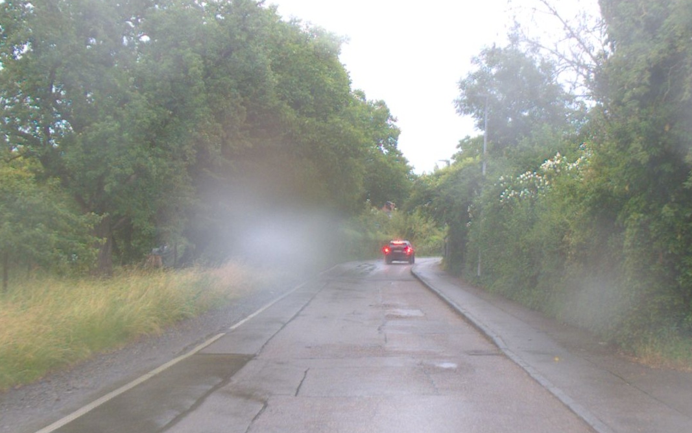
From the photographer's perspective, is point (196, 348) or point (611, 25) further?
point (196, 348)

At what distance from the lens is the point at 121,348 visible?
16.5 metres

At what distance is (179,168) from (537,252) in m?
14.4

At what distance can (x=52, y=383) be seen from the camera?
1235cm

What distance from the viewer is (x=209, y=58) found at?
28484 mm

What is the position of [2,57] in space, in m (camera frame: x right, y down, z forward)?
(-9.86, -4.36, 30.91)

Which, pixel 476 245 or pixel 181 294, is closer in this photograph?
pixel 181 294

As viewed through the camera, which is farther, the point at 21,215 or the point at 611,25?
the point at 21,215

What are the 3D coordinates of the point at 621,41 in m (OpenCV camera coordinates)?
(3.71, -2.24, 14.01)

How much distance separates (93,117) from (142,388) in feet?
65.6

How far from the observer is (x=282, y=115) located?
39.8 metres

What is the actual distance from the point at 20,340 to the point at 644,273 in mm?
8418

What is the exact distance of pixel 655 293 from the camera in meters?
14.7

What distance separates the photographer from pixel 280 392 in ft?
37.1

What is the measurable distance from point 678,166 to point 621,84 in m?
1.31

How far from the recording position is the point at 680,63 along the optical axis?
13.9 meters

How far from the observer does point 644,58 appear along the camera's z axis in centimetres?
1327

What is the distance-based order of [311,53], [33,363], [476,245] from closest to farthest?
[33,363] → [476,245] → [311,53]

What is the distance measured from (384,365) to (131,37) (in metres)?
18.8

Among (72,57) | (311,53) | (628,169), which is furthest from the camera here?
(311,53)

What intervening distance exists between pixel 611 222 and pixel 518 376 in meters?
4.89

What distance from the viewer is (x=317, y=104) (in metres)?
43.3

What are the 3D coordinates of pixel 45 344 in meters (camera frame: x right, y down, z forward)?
(-3.80, 1.54, 13.42)
